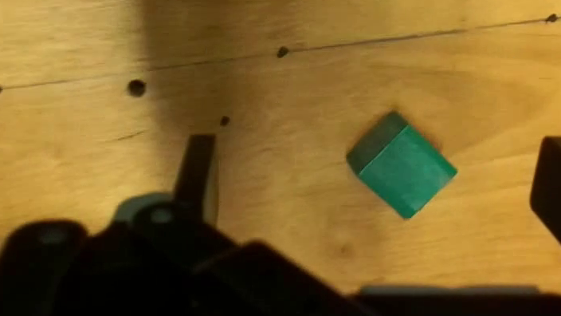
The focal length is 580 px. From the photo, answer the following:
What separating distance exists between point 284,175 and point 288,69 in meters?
0.06

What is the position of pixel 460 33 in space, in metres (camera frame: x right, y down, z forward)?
(0.091, -0.063, 0.295)

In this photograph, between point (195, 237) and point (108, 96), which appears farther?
point (108, 96)

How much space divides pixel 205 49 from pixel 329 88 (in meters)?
0.07

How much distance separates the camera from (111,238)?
0.378 feet

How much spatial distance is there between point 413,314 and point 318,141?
21.9cm

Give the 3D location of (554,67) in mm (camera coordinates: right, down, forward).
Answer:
(142, -47, 304)

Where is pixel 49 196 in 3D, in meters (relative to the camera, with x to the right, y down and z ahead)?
(-0.120, 0.020, 0.305)

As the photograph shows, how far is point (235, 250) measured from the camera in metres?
0.10

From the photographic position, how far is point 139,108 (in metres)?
0.29

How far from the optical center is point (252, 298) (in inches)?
3.36

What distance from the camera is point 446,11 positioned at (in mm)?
290

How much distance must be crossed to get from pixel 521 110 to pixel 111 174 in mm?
219

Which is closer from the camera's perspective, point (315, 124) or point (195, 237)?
point (195, 237)

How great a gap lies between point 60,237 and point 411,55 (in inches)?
9.03

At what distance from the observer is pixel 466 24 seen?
0.962 feet

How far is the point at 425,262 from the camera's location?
0.34m

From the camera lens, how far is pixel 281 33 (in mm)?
287

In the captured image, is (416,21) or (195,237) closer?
(195,237)

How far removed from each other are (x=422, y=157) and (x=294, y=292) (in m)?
0.21

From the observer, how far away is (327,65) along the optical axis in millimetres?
295
